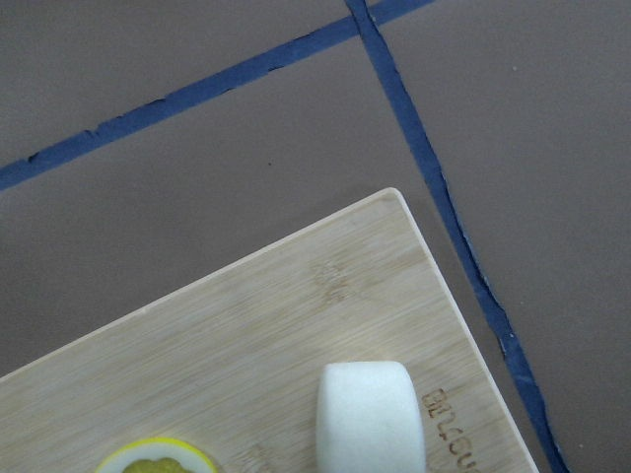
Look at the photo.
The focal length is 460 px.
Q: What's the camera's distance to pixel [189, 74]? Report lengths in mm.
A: 210mm
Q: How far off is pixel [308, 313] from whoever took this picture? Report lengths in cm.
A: 19.4cm
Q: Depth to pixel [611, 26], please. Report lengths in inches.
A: 8.3in
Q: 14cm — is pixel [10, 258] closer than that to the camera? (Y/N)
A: N
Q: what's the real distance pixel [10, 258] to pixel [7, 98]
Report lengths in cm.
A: 7.4cm
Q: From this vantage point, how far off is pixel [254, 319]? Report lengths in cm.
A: 19.4cm
